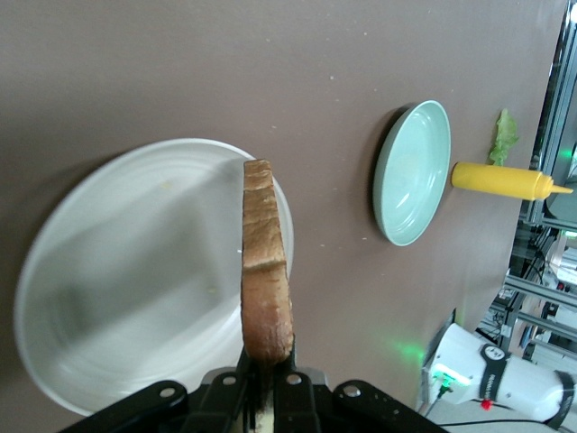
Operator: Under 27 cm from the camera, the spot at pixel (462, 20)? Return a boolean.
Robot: false
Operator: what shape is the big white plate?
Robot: Round, with a raised rim
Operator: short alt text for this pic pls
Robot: Robot gripper holding bread beside a white plate
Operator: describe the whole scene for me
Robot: A black gripper is holding a piece of bread on edge, next to a large white plate on a grey-brown table. Further along are a pale teal dish, a yellow squeeze bottle and a green leafy piece. Part of a white and black robot arm and some metal framing show at the right edge.
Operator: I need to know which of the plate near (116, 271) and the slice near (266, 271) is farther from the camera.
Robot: plate
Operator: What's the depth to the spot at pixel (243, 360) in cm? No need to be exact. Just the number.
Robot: 13
